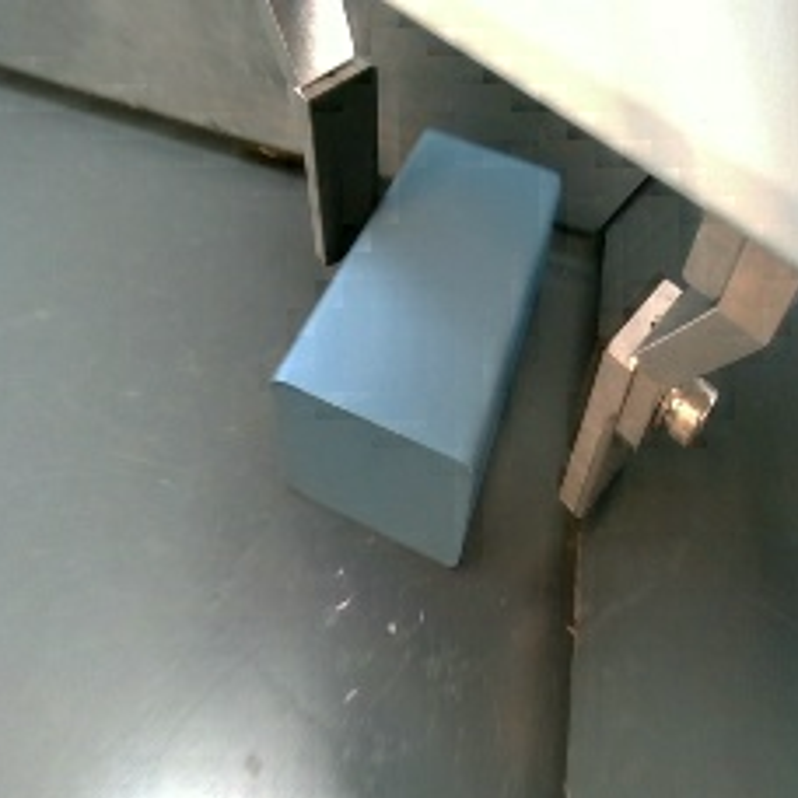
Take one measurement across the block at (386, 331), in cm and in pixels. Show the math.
Real size: about 5.1 cm
Edges: (315, 311), (513, 369)
Size in pixels = sqrt((513 - 315)^2 + (369 - 311)^2) = 206 px
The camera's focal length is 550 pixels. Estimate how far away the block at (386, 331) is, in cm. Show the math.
Distance from the camera = focal length * real size / size in pixels = 550 * 5.1 / 206 = 13.6 cm
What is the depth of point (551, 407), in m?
0.170
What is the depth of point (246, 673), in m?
0.123
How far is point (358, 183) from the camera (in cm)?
16.6
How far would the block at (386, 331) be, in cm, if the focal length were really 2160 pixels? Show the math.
Distance from the camera = focal length * real size / size in pixels = 2160 * 5.1 / 206 = 53.5 cm
